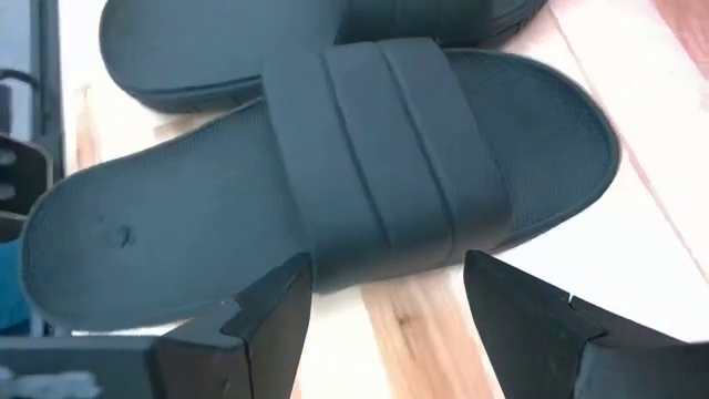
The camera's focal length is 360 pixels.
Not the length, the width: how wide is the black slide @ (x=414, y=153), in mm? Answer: 81mm
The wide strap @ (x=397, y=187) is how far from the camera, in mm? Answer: 109mm
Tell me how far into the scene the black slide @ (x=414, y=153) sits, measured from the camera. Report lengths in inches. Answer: 4in
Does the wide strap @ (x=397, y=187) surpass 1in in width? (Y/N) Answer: Y
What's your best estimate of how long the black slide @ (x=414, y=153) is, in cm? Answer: 25cm
